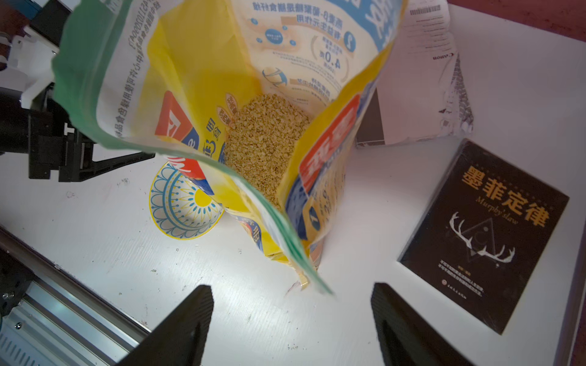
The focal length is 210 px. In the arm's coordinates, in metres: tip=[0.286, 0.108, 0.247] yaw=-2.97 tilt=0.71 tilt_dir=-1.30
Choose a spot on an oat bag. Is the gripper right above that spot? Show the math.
Oat bag: at (159, 66)
Where the gripper would land: (304, 251)
Error right in the picture ≈ -0.091 m
Error up in the picture ≈ 0.127 m
Picture right, in the arm's axes = (cos(yaw), sin(yaw)) = (cos(-2.97), sin(-2.97)) = (-0.985, -0.171)
Picture up, in the arm's axes = (-sin(yaw), cos(yaw)) = (0.171, -0.985)
Move = error right * picture right + error up * picture up = -0.091 * (-0.985, -0.171) + 0.127 * (0.171, -0.985) = (0.111, -0.110) m
New position = tip + move = (0.286, 0.108) + (0.111, -0.110) = (0.397, -0.002) m
Length of the move = sqrt(0.111^2 + (-0.110)^2) = 0.156 m
Lined up (within 0.02 m)? 0.156 >= 0.02, so no
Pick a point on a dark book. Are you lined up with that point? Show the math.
Dark book: at (483, 233)
Where the gripper would land: (304, 251)
Error right in the picture ≈ 0.258 m
Error up in the picture ≈ 0.028 m
Picture right, in the arm's axes = (cos(yaw), sin(yaw)) = (cos(-2.97), sin(-2.97)) = (-0.985, -0.171)
Picture up, in the arm's axes = (-sin(yaw), cos(yaw)) = (0.171, -0.985)
Move = error right * picture right + error up * picture up = 0.258 * (-0.985, -0.171) + 0.028 * (0.171, -0.985) = (-0.249, -0.072) m
New position = tip + move = (0.286, 0.108) + (-0.249, -0.072) = (0.037, 0.036) m
Length of the move = sqrt((-0.249)^2 + (-0.072)^2) = 0.259 m
Lined up (within 0.02 m)? 0.259 >= 0.02, so no
